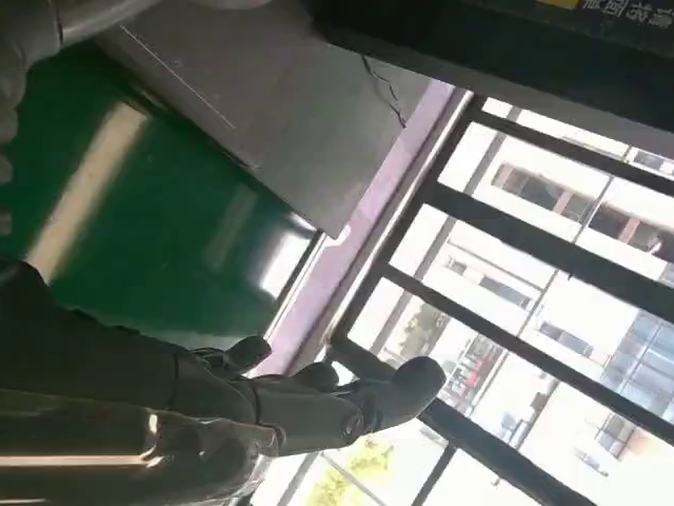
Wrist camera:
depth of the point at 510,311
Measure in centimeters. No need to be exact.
Along the camera's viewing axis, the point at 510,311 is 271 centimeters out.
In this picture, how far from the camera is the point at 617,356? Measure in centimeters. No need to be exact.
The point at 617,356 appears at a camera distance of 248 centimeters.
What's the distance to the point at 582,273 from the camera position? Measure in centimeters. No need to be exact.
Seen from the camera, the point at 582,273 lies at a depth of 258 centimeters.
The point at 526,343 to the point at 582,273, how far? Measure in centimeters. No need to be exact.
Taking depth into account, the point at 526,343 and the point at 582,273 are 50 centimeters apart.
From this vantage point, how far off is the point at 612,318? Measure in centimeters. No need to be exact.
The point at 612,318 has a depth from the camera of 252 centimeters.
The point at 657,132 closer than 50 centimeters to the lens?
yes
